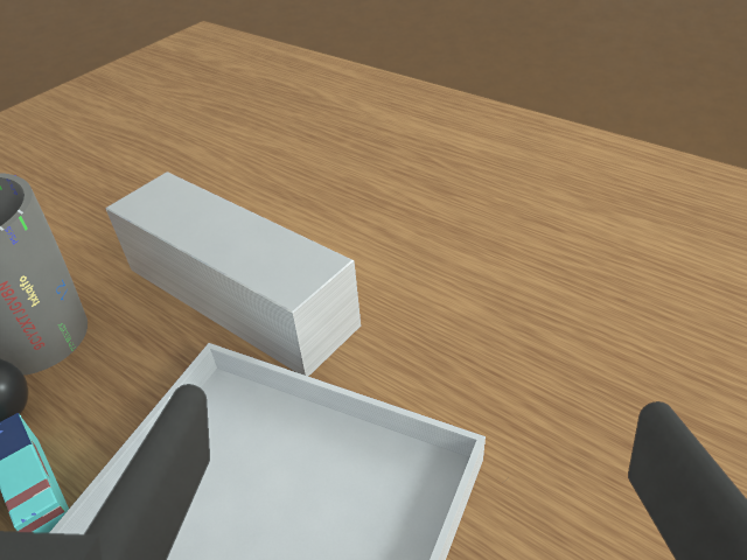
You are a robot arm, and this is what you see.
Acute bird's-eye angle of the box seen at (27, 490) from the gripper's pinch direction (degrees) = 51
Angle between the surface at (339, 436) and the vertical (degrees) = 90
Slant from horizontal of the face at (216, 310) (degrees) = 90
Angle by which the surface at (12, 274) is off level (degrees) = 88
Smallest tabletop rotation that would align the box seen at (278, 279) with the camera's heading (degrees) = 49
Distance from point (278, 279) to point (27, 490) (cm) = 16.4
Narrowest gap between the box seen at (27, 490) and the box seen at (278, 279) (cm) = 12.3
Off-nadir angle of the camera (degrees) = 47
